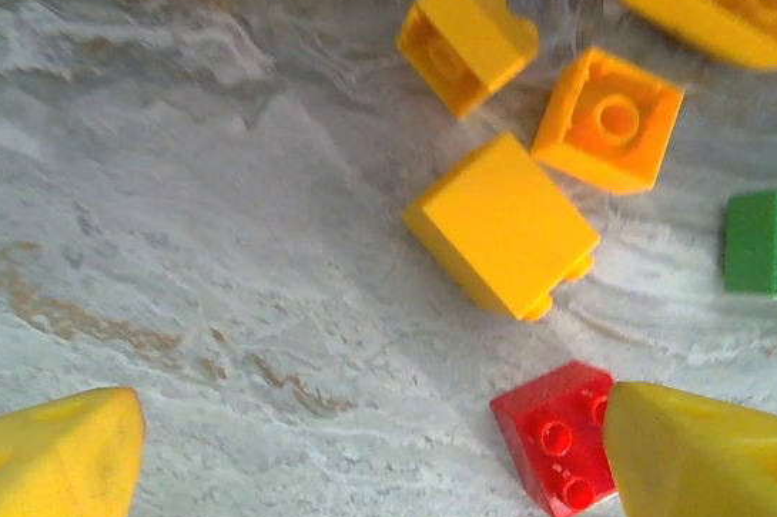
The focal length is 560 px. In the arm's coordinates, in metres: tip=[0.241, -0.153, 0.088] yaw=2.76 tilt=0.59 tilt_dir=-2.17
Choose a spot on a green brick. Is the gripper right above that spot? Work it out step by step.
Green brick: pixel (770, 224)
Where the gripper would land: (335, 357)
Error right in the picture ~ 0.128 m
Error up in the picture ~ 0.038 m
Picture right, in the arm's axes = (cos(yaw), sin(yaw)) = (cos(2.76), sin(2.76)) = (-0.928, 0.372)
Picture up, in the arm's axes = (-sin(yaw), cos(yaw)) = (-0.372, -0.928)
Move = error right * picture right + error up * picture up = 0.128 * (-0.928, 0.372) + 0.038 * (-0.372, -0.928) = (-0.133, 0.012) m
Goal = tip + move = (0.241, -0.153) + (-0.133, 0.012) = (0.108, -0.141) m
Distance to move = sqrt((-0.133)**2 + 0.012**2) = 0.134 m
Lined up (within 0.02 m)? 0.134 >= 0.02, so no
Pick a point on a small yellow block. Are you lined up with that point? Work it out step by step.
Small yellow block: pixel (462, 39)
Where the gripper would land: (335, 357)
Error right in the picture ~ 0.030 m
Error up in the picture ~ 0.085 m
Picture right, in the arm's axes = (cos(yaw), sin(yaw)) = (cos(2.76), sin(2.76)) = (-0.928, 0.372)
Picture up, in the arm's axes = (-sin(yaw), cos(yaw)) = (-0.372, -0.928)
Move = error right * picture right + error up * picture up = 0.030 * (-0.928, 0.372) + 0.085 * (-0.372, -0.928) = (-0.059, -0.068) m
Goal = tip + move = (0.241, -0.153) + (-0.059, -0.068) = (0.182, -0.221) m
Distance to move = sqrt((-0.059)**2 + (-0.068)**2) = 0.090 m
Lined up (within 0.02 m)? 0.090 >= 0.02, so no
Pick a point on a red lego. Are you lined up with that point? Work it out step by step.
Red lego: pixel (551, 419)
Where the gripper would land: (335, 357)
Error right in the picture ~ 0.058 m
Error up in the picture ~ -0.016 m
Picture right, in the arm's axes = (cos(yaw), sin(yaw)) = (cos(2.76), sin(2.76)) = (-0.928, 0.372)
Picture up, in the arm's axes = (-sin(yaw), cos(yaw)) = (-0.372, -0.928)
Move = error right * picture right + error up * picture up = 0.058 * (-0.928, 0.372) + (-0.016) * (-0.372, -0.928) = (-0.048, 0.036) m
Goal = tip + move = (0.241, -0.153) + (-0.048, 0.036) = (0.193, -0.117) m
Distance to move = sqrt((-0.048)**2 + 0.036**2) = 0.060 m
Lined up (within 0.02 m)? 0.060 >= 0.02, so no
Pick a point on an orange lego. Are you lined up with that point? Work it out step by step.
Orange lego: pixel (608, 121)
Where the gripper would land: (335, 357)
Error right in the picture ~ 0.078 m
Error up in the picture ~ 0.069 m
Picture right, in the arm's axes = (cos(yaw), sin(yaw)) = (cos(2.76), sin(2.76)) = (-0.928, 0.372)
Picture up, in the arm's axes = (-sin(yaw), cos(yaw)) = (-0.372, -0.928)
Move = error right * picture right + error up * picture up = 0.078 * (-0.928, 0.372) + 0.069 * (-0.372, -0.928) = (-0.098, -0.035) m
Goal = tip + move = (0.241, -0.153) + (-0.098, -0.035) = (0.143, -0.188) m
Distance to move = sqrt((-0.098)**2 + (-0.035)**2) = 0.104 m
Lined up (within 0.02 m)? 0.104 >= 0.02, so no
